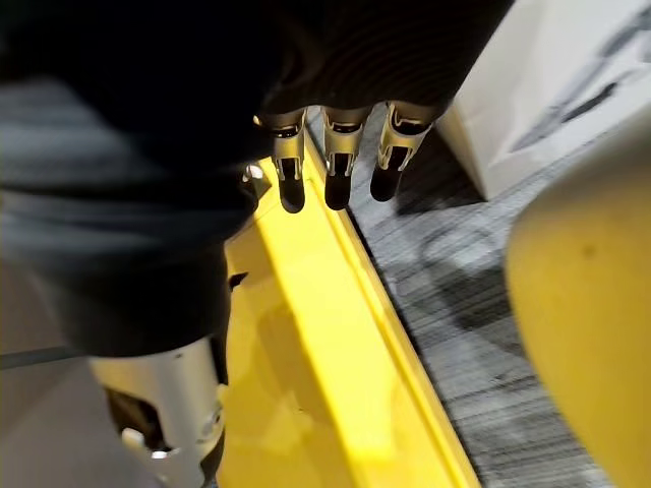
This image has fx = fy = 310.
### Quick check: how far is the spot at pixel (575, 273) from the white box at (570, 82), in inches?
About 8.9 inches.

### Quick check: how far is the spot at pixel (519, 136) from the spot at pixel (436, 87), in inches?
About 12.8 inches.

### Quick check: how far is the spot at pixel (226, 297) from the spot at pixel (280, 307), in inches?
About 16.7 inches.

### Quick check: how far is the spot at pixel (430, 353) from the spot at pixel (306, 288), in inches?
About 11.6 inches.

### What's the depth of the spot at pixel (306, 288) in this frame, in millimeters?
About 458 millimeters.

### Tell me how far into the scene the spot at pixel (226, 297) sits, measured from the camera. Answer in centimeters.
About 6.7 centimeters.

